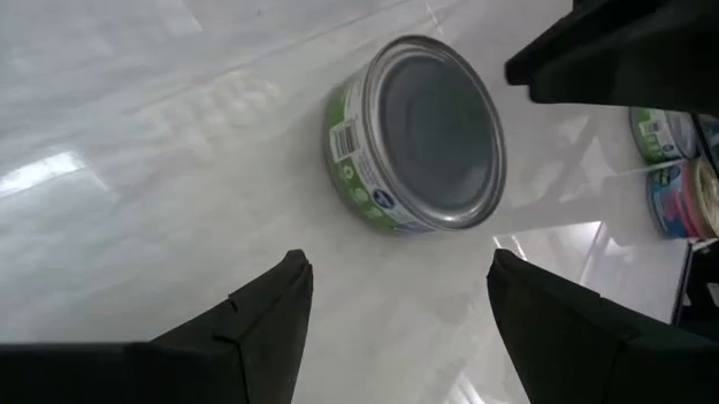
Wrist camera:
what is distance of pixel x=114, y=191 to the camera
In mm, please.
115
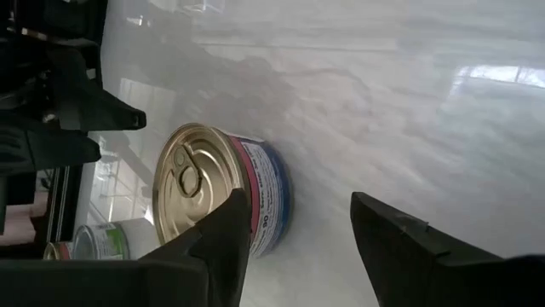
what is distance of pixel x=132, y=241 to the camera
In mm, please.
307
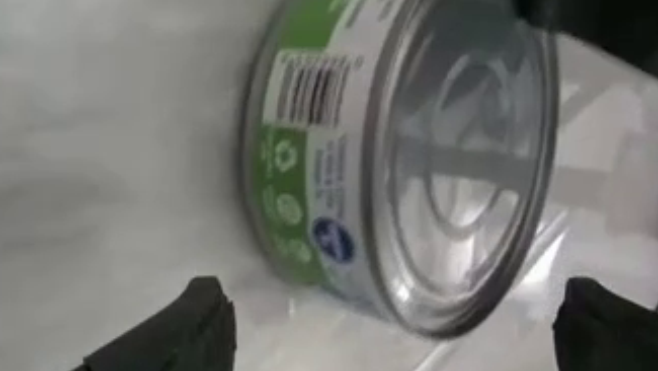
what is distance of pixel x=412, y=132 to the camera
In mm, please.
115
